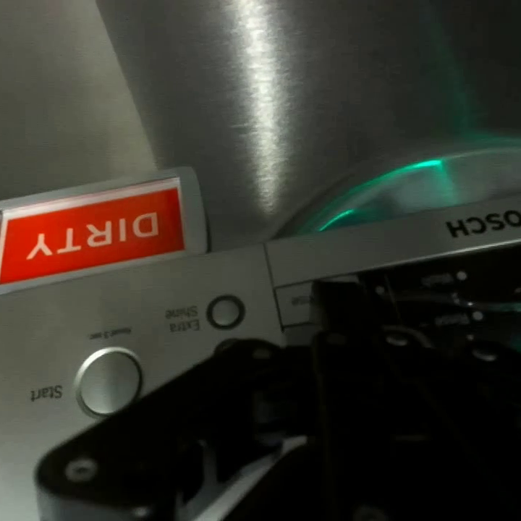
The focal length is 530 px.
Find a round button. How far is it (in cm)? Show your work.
Location: (109, 377)
Edge pixels: (75, 392), (140, 370)
Span in pixels = √((140 − 75)² + (392 − 370)²) = 69 px
Real span ≈ 2.3 cm
Depth = focal length × real span / span in pixels = 530 × 2.3 / 69 = 17.7 cm
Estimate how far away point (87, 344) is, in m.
0.182
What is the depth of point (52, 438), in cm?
16.7
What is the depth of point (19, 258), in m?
0.214
